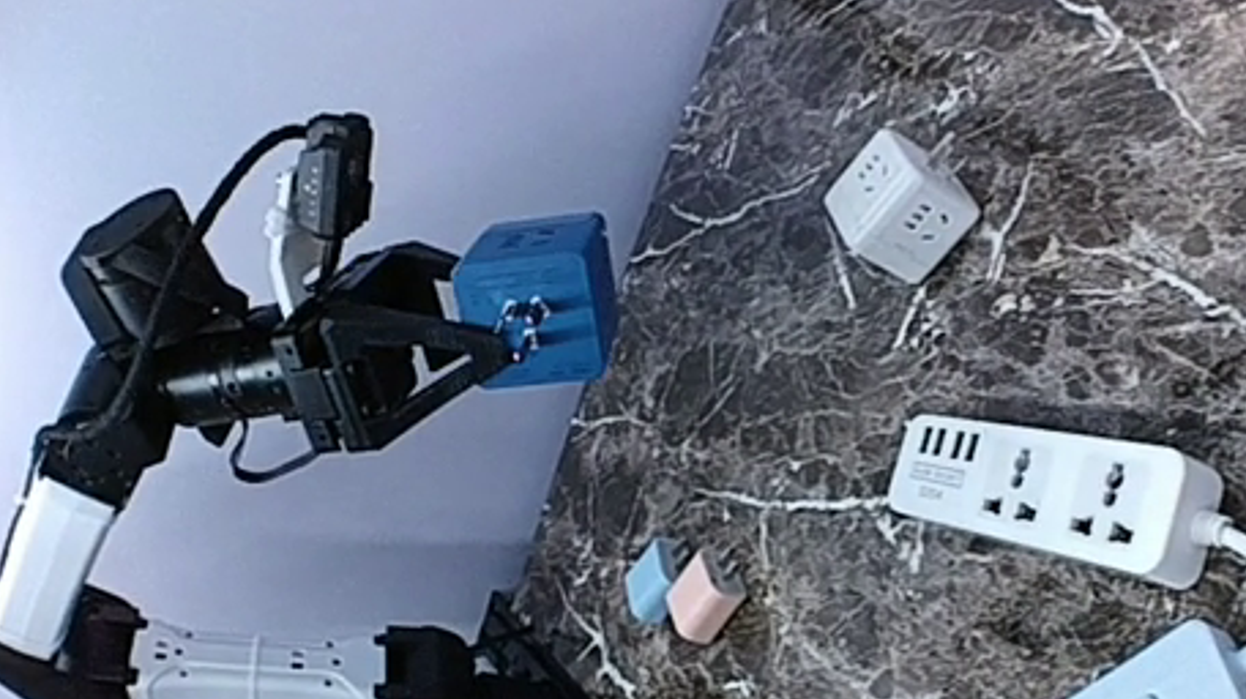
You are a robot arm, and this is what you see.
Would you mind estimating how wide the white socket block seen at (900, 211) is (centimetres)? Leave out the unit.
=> 7.2
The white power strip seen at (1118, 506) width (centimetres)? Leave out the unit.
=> 4.7
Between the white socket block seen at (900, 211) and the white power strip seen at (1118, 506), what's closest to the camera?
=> white power strip
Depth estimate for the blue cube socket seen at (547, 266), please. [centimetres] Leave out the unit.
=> 38.1
